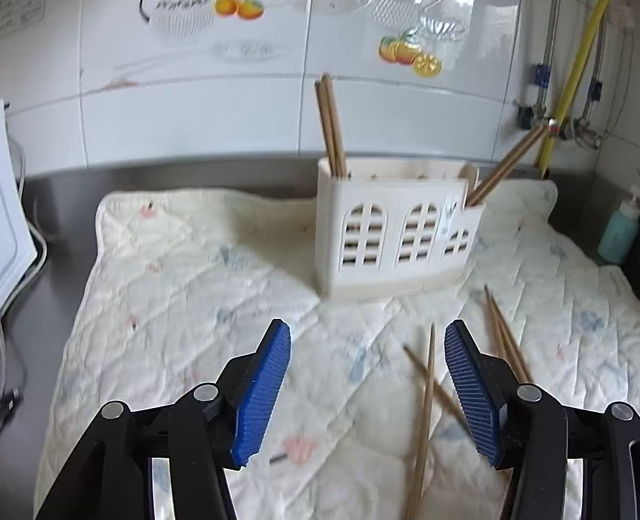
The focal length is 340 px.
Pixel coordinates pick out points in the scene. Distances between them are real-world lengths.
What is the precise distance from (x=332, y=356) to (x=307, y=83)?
1.118 feet

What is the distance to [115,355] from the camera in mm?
281

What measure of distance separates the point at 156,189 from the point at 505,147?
0.570 m

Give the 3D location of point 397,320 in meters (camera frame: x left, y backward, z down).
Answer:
(-0.082, -0.348, 0.065)

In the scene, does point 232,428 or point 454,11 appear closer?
point 232,428

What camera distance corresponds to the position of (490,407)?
0.069m

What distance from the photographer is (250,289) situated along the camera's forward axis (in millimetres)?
380

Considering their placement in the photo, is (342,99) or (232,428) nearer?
(232,428)

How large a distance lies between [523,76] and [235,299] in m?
0.560

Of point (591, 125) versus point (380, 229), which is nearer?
point (380, 229)

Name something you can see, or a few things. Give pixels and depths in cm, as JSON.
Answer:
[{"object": "tiled wall", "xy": [200, 106], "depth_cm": 39.9}, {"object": "white utensil holder", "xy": [396, 236], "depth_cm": 33.7}]

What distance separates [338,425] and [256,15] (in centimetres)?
46.1

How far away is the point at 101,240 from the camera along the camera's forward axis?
42.0 centimetres

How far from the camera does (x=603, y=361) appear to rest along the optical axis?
27.3 cm

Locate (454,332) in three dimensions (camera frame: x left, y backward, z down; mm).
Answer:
(-45, -106, 25)

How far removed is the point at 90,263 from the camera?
1.367ft

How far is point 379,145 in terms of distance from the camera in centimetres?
47.4

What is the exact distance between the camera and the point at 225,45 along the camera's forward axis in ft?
1.174
